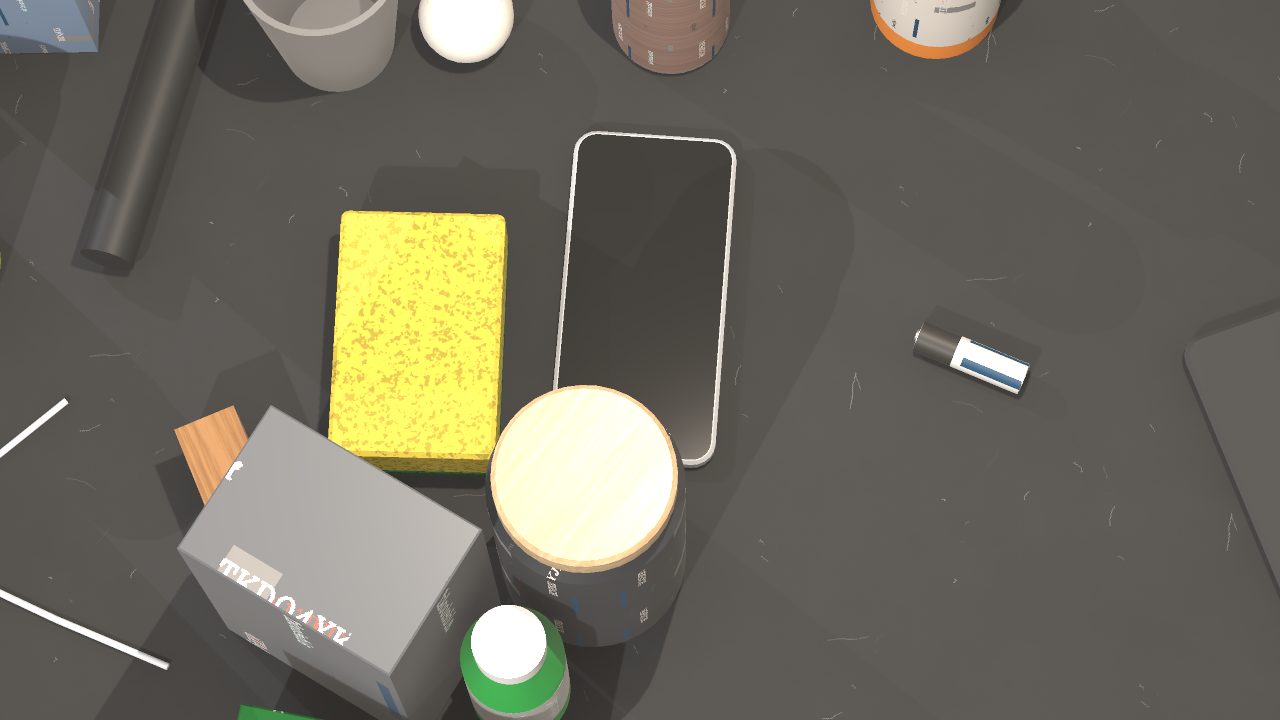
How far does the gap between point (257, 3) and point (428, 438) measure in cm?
20.5

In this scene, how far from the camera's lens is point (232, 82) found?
60.33 inches

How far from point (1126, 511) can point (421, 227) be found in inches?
13.03

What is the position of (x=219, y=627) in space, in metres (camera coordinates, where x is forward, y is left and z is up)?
(1.463, 0.182, -0.116)

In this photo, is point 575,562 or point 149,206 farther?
point 149,206

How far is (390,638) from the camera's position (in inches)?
51.21

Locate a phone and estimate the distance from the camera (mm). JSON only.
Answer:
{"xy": [649, 277], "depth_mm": 1495}

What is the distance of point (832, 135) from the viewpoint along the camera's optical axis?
4.992 ft

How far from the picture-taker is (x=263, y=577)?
4.291 feet

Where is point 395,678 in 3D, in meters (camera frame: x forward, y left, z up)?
(1.311, 0.095, -0.123)

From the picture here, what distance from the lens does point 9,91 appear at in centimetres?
153.2

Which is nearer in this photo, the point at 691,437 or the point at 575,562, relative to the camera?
the point at 575,562

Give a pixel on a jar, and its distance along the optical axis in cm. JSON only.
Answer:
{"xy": [589, 513], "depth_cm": 131.9}

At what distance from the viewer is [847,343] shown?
1.49 meters

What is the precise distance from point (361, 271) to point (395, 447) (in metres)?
0.08

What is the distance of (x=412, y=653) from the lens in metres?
1.32

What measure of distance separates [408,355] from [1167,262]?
1.114ft

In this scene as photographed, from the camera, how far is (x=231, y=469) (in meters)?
1.32
